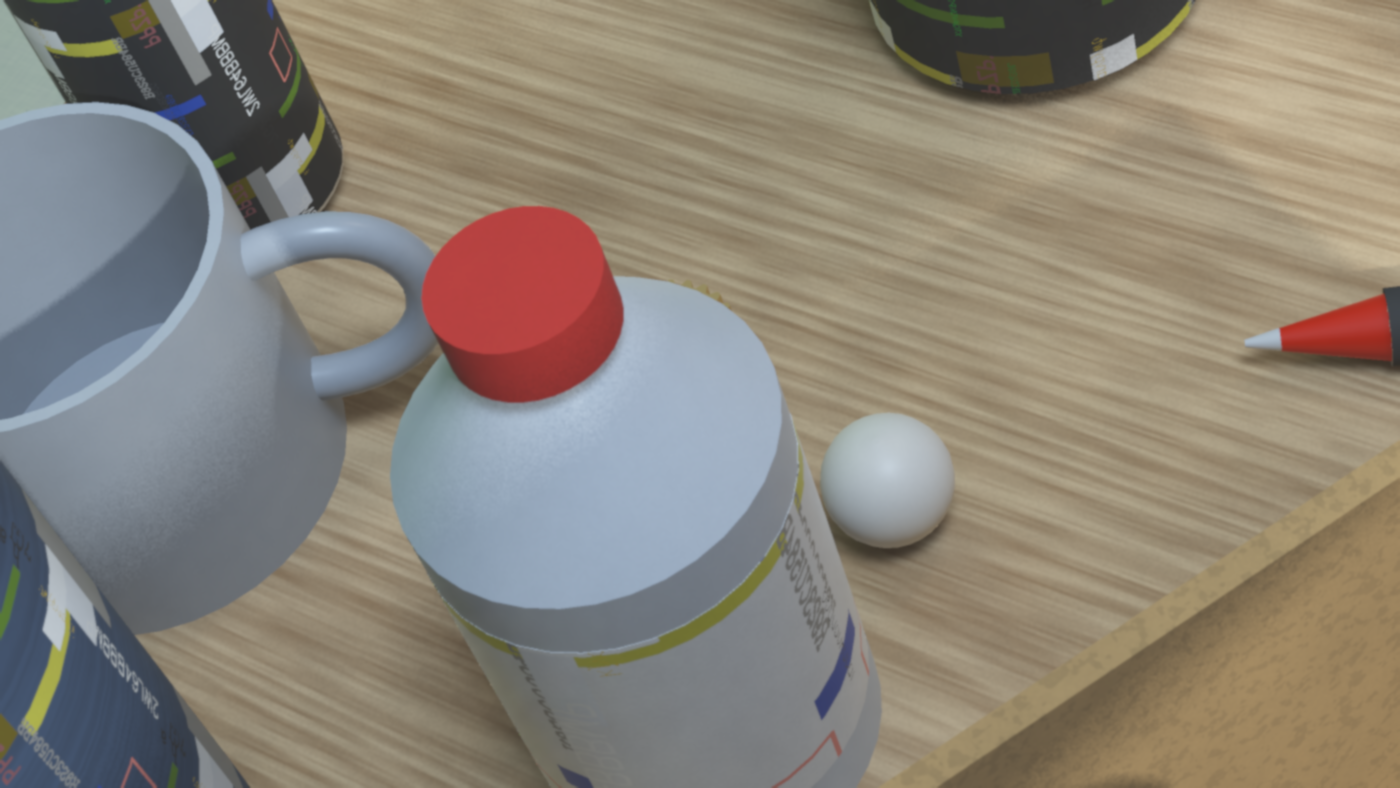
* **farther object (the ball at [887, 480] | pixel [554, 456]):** The ball at [887, 480]
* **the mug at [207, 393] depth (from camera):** 0.529 m
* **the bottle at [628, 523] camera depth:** 0.421 m
